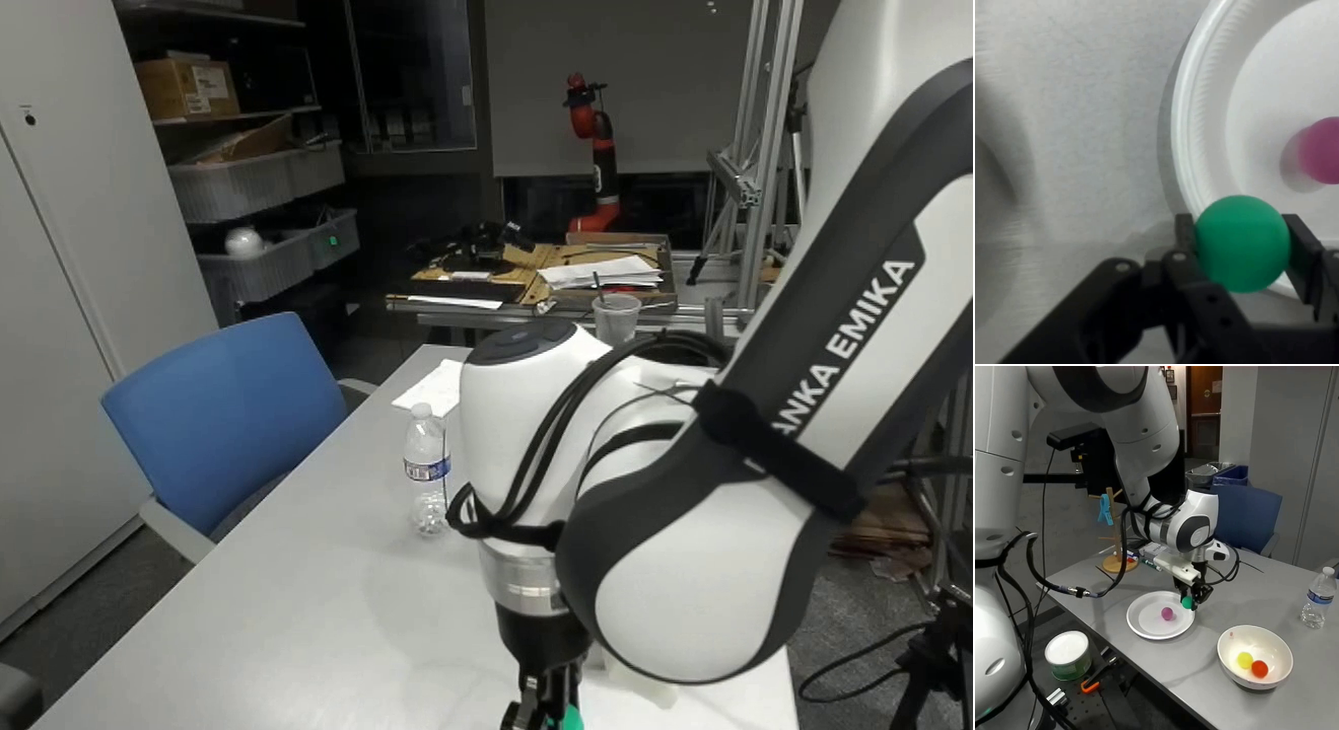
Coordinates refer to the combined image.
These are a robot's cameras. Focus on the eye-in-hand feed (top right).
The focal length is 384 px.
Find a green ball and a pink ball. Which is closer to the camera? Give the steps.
Green ball: at (1242, 251), depth ≈ 14.3 cm
Pink ball: at (1335, 150), depth ≈ 21.0 cm
Depths: 14.3 < 21.0
Answer: green ball
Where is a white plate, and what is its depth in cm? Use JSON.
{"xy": [1189, 140], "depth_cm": 21.8}
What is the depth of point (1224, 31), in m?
0.21
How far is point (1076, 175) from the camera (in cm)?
24.4
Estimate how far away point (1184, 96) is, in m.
0.21
